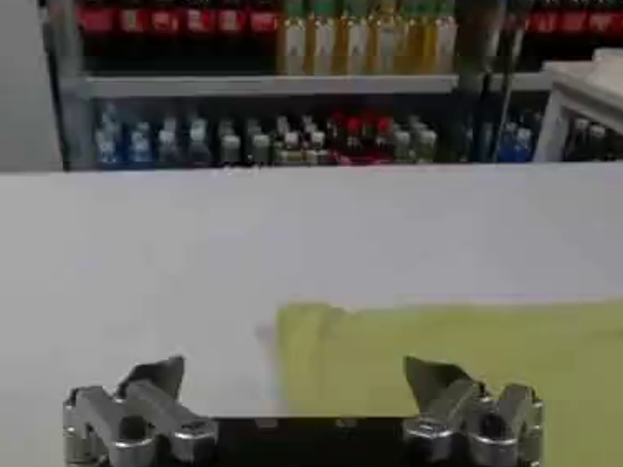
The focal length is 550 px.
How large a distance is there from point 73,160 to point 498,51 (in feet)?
3.15

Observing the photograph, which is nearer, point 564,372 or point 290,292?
point 564,372

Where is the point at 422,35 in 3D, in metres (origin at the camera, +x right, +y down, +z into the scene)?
(0.251, -0.457, 1.283)

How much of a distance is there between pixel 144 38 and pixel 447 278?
97.5 centimetres

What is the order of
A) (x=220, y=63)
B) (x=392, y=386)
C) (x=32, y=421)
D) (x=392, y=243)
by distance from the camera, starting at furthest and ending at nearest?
(x=220, y=63) → (x=392, y=243) → (x=392, y=386) → (x=32, y=421)

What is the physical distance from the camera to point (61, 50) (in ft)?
3.47

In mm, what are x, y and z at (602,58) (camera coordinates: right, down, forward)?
(567, -344, 1120)

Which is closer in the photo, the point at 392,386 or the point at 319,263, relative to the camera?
the point at 392,386

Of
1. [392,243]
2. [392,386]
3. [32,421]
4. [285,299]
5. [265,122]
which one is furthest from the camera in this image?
[265,122]

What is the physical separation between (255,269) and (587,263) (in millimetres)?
265

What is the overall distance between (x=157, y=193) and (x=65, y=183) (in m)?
0.10

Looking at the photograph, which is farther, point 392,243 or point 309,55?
point 309,55

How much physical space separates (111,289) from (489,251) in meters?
0.30

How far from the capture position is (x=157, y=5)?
1123mm

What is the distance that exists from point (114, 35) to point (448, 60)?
0.76m

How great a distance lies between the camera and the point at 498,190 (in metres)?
0.57

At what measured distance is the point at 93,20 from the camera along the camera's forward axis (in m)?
1.11

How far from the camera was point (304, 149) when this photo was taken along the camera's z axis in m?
1.31

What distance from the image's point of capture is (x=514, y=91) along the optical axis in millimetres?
1467

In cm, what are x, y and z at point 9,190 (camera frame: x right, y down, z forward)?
(-29.2, -4.1, 50.0)

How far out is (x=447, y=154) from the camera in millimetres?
1431

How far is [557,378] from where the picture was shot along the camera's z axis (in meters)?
0.33

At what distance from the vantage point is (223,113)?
4.688ft
